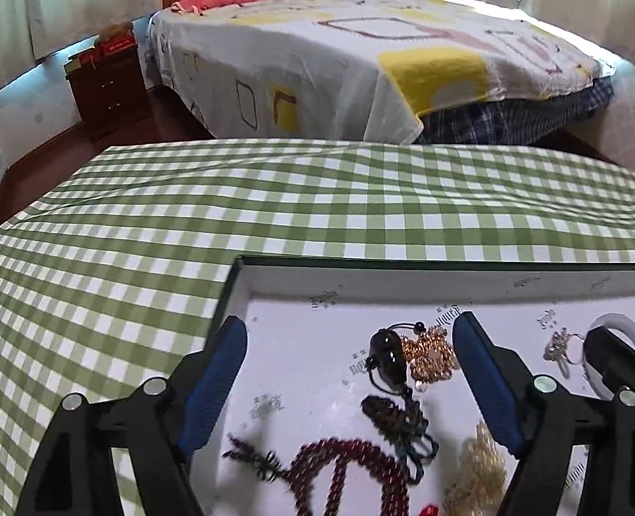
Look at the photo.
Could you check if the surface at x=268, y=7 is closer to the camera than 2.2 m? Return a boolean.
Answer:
true
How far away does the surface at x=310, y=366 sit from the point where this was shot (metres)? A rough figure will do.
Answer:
That's 0.17 m.
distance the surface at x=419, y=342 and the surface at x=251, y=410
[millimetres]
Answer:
It's about 101 mm.
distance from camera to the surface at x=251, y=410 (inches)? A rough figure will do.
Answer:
Its depth is about 6 in.
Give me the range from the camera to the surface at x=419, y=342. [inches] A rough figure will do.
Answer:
That's 7 in.
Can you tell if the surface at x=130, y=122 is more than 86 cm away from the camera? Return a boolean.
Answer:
true
